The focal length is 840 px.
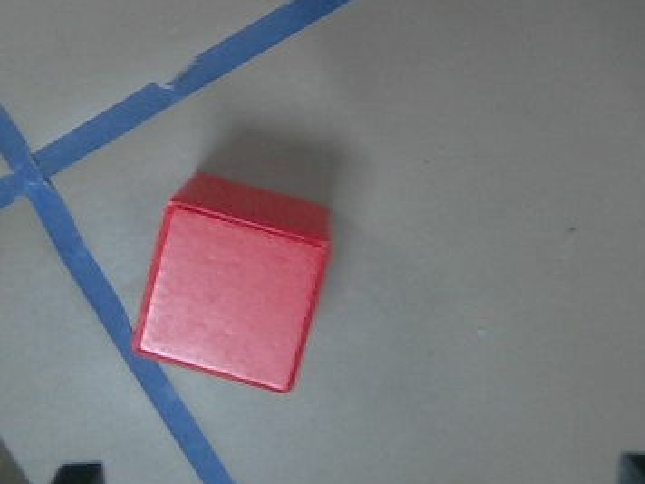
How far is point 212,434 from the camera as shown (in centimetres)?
30.9

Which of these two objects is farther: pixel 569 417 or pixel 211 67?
pixel 569 417

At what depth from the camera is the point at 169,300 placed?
0.247m

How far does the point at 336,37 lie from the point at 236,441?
0.148 metres

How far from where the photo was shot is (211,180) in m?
0.279

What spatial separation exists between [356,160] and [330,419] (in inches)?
3.69

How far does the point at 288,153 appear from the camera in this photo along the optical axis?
0.284 m

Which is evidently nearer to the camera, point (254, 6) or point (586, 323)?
point (254, 6)

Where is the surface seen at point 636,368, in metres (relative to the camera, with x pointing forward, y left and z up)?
(0.302, -0.109, -0.044)

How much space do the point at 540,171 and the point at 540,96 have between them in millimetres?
25

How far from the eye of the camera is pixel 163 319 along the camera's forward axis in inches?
9.77

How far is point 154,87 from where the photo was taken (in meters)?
0.279

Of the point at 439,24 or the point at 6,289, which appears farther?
the point at 6,289

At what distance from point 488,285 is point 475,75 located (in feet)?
0.237

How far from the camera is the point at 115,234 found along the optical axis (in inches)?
11.47

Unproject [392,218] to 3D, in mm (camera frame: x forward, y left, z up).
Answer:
(289, -24, 8)

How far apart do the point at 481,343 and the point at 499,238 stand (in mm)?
38

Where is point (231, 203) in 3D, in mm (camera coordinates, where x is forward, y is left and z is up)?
(254, 28, 12)

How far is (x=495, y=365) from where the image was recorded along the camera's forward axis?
11.87 inches

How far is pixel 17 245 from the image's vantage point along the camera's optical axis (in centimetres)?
29.2

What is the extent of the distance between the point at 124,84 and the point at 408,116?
9.6 centimetres
